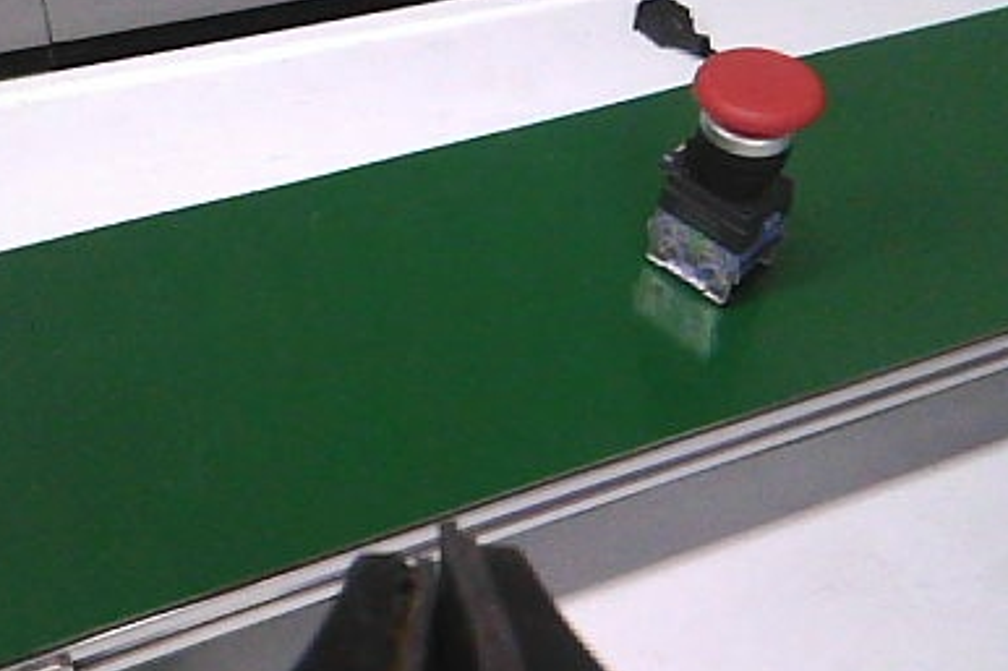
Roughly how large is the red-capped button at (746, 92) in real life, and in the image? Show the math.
Real span: about 3.5 cm
Edge pixels: (695, 92), (823, 92)
Span in pixels = 823 - 695 = 128 px
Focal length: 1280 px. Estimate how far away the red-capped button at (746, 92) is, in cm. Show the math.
Depth = focal length * real span / span in pixels = 1280 * 3.5 / 128 = 35.0 cm
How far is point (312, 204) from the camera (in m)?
0.440
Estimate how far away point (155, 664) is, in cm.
35.5
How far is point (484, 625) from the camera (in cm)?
10.2
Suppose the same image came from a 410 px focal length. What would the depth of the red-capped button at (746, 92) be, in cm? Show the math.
Depth = focal length * real span / span in pixels = 410 * 3.5 / 128 = 11.2 cm
